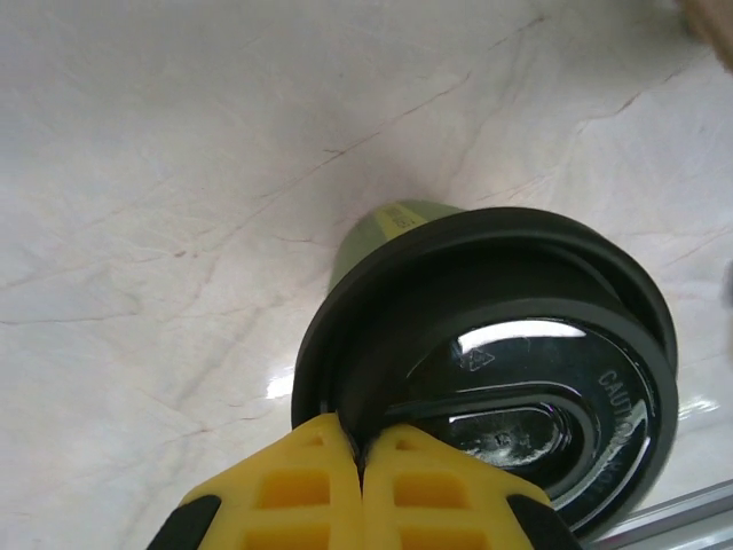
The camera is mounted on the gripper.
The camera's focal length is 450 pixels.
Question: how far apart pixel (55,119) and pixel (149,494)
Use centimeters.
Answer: about 18.1 centimeters

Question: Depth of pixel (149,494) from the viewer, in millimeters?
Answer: about 228 millimeters

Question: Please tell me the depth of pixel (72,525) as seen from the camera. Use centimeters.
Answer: about 22.9 centimeters

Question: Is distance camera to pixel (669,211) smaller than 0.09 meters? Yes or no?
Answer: no

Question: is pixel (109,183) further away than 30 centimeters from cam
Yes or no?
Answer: no

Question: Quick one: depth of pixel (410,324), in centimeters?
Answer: about 8.0 centimeters

